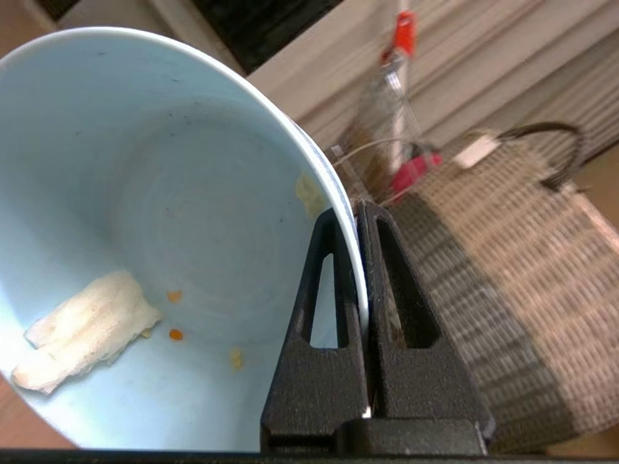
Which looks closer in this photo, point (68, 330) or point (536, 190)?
point (68, 330)

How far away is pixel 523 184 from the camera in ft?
1.579

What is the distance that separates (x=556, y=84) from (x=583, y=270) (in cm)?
105.3

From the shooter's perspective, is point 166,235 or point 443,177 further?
point 443,177

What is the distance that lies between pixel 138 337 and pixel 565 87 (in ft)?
4.821

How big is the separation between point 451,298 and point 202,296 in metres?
0.386

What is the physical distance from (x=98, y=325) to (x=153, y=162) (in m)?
0.059

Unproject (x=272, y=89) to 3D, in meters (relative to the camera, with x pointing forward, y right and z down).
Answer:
(1.303, -0.117, -0.446)

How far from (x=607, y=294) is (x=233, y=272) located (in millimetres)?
446

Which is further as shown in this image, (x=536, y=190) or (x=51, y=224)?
(x=536, y=190)

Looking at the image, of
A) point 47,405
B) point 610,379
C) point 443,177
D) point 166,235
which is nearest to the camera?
point 47,405

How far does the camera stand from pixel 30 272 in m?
0.132

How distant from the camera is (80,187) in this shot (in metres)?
0.141

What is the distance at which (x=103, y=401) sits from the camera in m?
0.135

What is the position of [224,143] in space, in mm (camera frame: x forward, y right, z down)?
(135, -28, -29)

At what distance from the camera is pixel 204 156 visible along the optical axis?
14.1 cm

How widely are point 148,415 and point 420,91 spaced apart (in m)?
1.249

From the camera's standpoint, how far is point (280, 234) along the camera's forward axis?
14.6 cm

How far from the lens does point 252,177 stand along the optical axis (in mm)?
139

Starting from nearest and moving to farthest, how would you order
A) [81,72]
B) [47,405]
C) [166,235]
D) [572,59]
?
[81,72] → [47,405] → [166,235] → [572,59]

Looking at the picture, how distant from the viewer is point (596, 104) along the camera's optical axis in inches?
49.32

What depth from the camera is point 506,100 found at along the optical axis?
126.9 cm

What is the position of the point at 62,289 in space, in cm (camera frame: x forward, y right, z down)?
(14.0, -8.3, 1.9)
